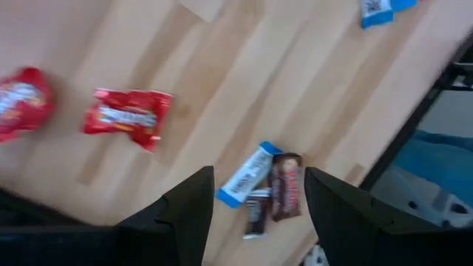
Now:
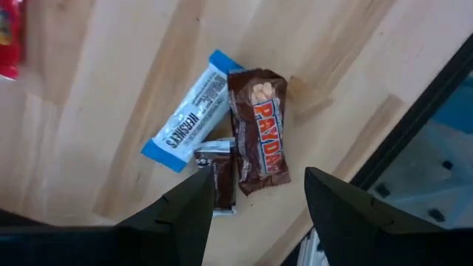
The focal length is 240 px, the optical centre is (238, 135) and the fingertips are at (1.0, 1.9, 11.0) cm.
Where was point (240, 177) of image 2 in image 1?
[271, 212]
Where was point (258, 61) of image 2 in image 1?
[287, 146]
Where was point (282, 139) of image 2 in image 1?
[299, 189]
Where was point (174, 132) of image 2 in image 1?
[235, 184]
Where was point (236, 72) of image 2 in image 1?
[277, 154]
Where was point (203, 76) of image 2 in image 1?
[257, 153]
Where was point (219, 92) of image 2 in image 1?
[264, 162]
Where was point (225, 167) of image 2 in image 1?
[264, 205]
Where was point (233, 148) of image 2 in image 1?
[271, 194]
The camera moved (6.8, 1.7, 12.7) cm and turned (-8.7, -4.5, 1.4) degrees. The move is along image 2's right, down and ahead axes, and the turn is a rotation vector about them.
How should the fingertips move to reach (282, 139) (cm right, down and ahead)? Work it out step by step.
Match in image 1: (299, 189)
Lens distortion: small
Corrected for the turn = (299, 189) rotated by (8.7, 4.5, -1.4) degrees = (319, 151)
Disparity in x = 319 - 282 = 37 px
Pixels from centre = 319 - 238 = 81 px
Depth = (focal length · move right - pixels from centre · move ahead) / disparity = (240 · 6.8 - 81 · 12.7) / 37 = (1632 - 1028.7) / 37 = 603.3 / 37 = 16.3 cm
Right of the camera = (x - centre x) · depth / focal length = (282 - 238) · 16.3 / 240 = 3.0 cm
Down from the camera = (y - centre y) · depth / focal length = (139 - 135) · 16.3 / 240 = 0.3 cm
From the fingertips = (right, down, depth) - fingertips = (3.0, 0.3, 16.3) - (1.0, 1.9, 11.0) = (2.0, -1.6, 5.3) cm
Between the fingers? no
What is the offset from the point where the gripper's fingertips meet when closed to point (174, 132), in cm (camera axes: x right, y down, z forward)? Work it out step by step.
Match in image 1: (235, 184)
Lens distortion: small
Corrected for the turn = (235, 184) rotated by (8.7, 4.5, -1.4) degrees = (255, 147)
Disparity in x = 255 - 174 = 81 px
Pixels from centre = 255 - 238 = 17 px
Depth = (focal length · move right - pixels from centre · move ahead) / disparity = (240 · 6.8 - 17 · 12.7) / 81 = (1632 - 215.9) / 81 = 1416.1 / 81 = 17.5 cm
Right of the camera = (x - centre x) · depth / focal length = (174 - 238) · 17.5 / 240 = -4.7 cm
Down from the camera = (y - centre y) · depth / focal length = (132 - 135) · 17.5 / 240 = -0.2 cm
From the fingertips = (right, down, depth) - fingertips = (-4.7, -0.2, 17.5) - (1.0, 1.9, 11.0) = (-5.7, -2.1, 6.5) cm
Between the fingers? no
